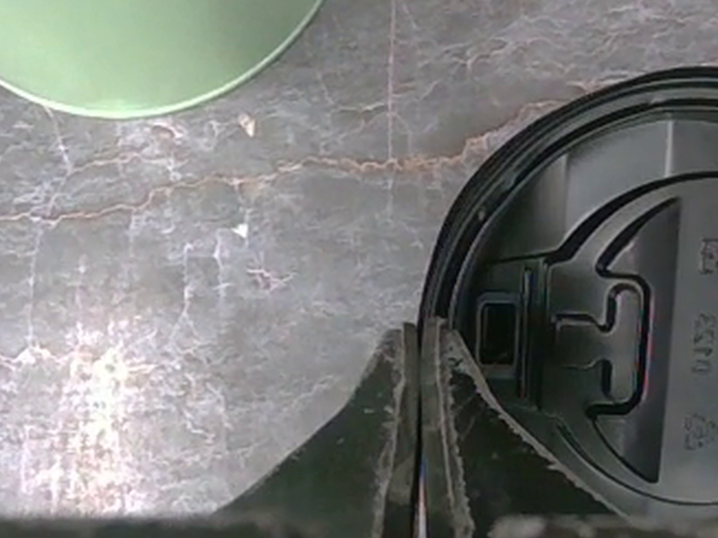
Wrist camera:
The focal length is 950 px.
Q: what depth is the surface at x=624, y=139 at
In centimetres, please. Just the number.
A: 16.1
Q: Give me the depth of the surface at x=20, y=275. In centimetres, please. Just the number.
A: 22.2
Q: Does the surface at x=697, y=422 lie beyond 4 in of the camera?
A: yep
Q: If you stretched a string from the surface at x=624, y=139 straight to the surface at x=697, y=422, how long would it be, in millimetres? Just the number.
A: 51
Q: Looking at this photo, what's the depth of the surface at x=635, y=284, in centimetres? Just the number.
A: 16.2
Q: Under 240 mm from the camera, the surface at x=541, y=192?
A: yep
